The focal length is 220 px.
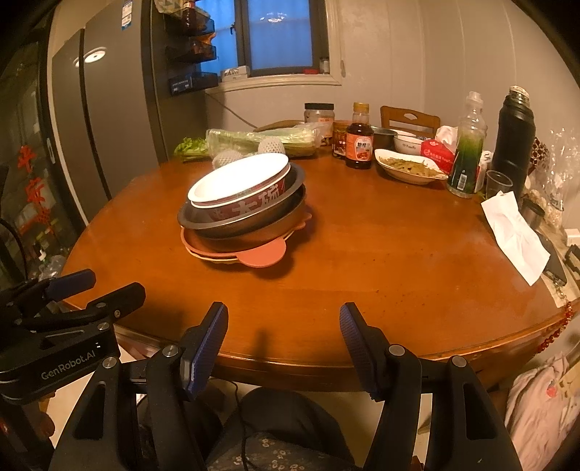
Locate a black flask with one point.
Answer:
(513,134)

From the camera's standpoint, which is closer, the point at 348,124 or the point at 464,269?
the point at 464,269

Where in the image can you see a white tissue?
[515, 232]

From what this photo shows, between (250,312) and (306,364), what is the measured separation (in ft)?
0.223

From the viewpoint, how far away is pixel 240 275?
0.225 m

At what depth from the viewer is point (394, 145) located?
55.6 centimetres

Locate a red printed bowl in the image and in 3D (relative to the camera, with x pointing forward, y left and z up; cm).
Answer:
(254, 205), at (18.5, 2.7, 3.6)

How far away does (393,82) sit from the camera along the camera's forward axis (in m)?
1.058

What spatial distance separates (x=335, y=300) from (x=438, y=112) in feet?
4.862

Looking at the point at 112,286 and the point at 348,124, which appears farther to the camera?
the point at 348,124

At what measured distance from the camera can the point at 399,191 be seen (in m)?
0.369

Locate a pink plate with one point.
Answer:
[263,254]

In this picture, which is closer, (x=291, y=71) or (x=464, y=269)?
(x=464, y=269)

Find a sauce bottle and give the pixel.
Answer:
[360, 147]

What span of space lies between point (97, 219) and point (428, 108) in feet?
5.822

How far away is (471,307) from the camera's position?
168 millimetres

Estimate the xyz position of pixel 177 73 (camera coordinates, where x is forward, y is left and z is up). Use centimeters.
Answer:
(83.3, 59.8, 95.7)

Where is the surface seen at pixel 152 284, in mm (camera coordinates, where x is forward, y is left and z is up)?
(217, 150, -41)

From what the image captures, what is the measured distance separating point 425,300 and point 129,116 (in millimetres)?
1224

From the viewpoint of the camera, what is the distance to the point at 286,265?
9.22 inches

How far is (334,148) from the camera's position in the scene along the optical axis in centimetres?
51.4

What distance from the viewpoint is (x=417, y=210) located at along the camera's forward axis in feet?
1.032
